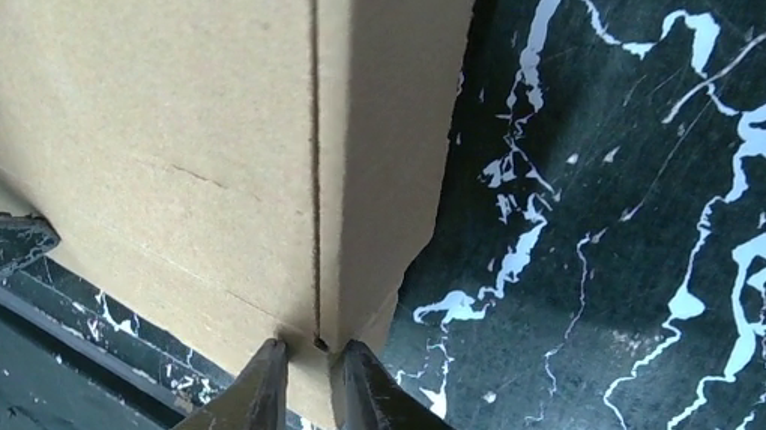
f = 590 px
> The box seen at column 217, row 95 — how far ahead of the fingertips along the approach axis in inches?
Approx. 0.6 inches.
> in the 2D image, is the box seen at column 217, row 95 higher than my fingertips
Yes.
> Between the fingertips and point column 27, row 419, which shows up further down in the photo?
Point column 27, row 419.
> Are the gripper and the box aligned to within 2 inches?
no
